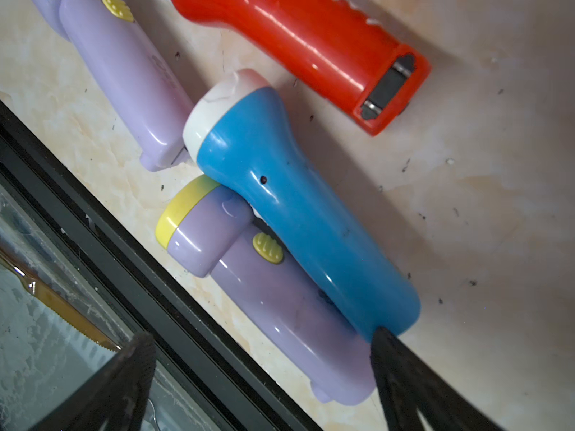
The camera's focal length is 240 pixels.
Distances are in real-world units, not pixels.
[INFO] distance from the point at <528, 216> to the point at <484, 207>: 1.5 cm
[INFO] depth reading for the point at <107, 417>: 6.7 cm
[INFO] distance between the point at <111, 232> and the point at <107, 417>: 14.1 cm
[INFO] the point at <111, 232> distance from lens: 17.3 cm
